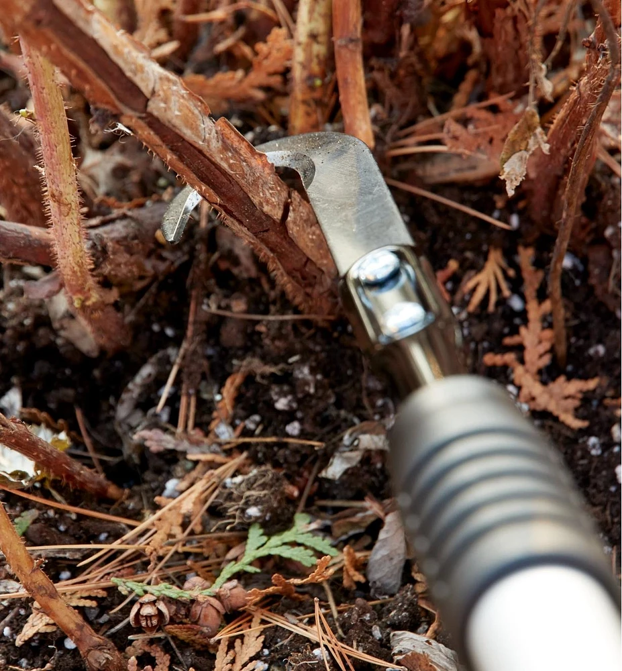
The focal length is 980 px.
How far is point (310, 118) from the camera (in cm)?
38.3
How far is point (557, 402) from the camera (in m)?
0.367
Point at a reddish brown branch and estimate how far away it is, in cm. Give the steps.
Pixel: (68, 208)
Edges: (23, 39), (109, 350)
Size in the image = √((109 - 23)² + (350 - 39)²) = 323 px
Real size ≈ 10.7 cm
Distance from the camera = focal length · real size / size in the image = 980 · 10.7 / 323 = 32.5 cm
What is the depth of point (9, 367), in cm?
39.1
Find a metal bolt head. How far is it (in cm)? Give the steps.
Pixel: (403, 317)
Edges: (384, 325), (425, 308)
Size in the image = √((425 - 384)² + (325 - 308)²) = 44 px
Real size ≈ 1.1 cm
Distance from the camera = focal length · real size / size in the image = 980 · 1.1 / 44 = 24.5 cm
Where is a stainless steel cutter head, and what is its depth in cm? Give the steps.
Pixel: (327, 193)
Edges: (182, 189), (394, 201)
Size in the image = √((394 - 182)² + (201 - 189)²) = 212 px
Real size ≈ 6.3 cm
Distance from the camera = focal length · real size / size in the image = 980 · 6.3 / 212 = 29.1 cm
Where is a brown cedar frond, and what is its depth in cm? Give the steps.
Pixel: (539, 357)
Edges: (519, 248), (567, 425)
Size in the image = √((567 - 519)² + (425 - 248)²) = 183 px
Real size ≈ 7.0 cm
Distance from the camera = focal length · real size / size in the image = 980 · 7.0 / 183 = 37.5 cm
